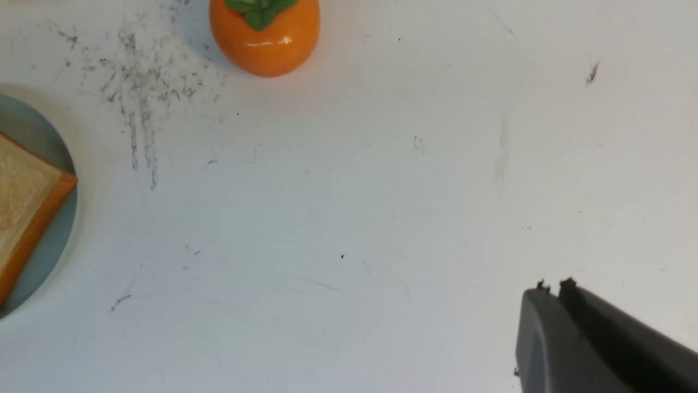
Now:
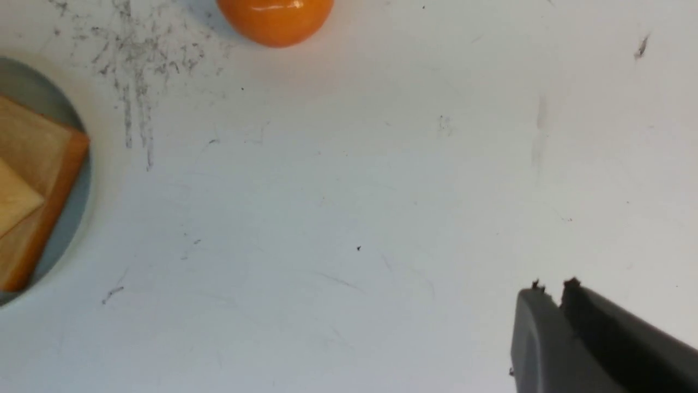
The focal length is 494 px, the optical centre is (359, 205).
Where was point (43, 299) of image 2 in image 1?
[57, 306]
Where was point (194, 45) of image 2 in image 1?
[193, 74]
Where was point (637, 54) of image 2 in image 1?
[588, 80]
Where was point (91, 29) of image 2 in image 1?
[99, 61]
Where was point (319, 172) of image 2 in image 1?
[306, 188]
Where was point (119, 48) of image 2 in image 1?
[124, 77]
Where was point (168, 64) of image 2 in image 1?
[169, 92]
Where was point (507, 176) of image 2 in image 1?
[475, 190]
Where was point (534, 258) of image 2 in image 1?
[498, 263]
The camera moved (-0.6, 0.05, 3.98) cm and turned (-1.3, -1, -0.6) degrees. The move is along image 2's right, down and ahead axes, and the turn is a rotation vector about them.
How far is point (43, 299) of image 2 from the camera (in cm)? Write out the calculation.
In image 1: (57, 306)
Lens distortion: small
Corrected for the turn = (57, 306) rotated by (1.3, 1, 0.6) degrees = (69, 290)
Disparity in x = 69 - 43 = 26 px
Pixels from centre = 69 - 359 = -290 px
Depth = (focal length * move right - pixels from centre * move ahead) / disparity = (494 * (-0.6) - (-290) * 3.98) / 26 = (-296.4 - (-1154.2)) / 26 = 857.8 / 26 = 33.0 cm
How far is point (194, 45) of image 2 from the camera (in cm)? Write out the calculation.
In image 1: (193, 74)
Lens distortion: small
Corrected for the turn = (193, 74) rotated by (1.3, 1, 0.6) degrees = (203, 61)
Disparity in y = 61 - 45 = 16 px
Pixels from centre = 61 - 205 = -144 px
Depth = (focal length * move down - pixels from centre * move ahead) / disparity = (494 * 0.05 - (-144) * 3.98) / 16 = (24.7 - (-573.12)) / 16 = 597.82 / 16 = 37.4 cm
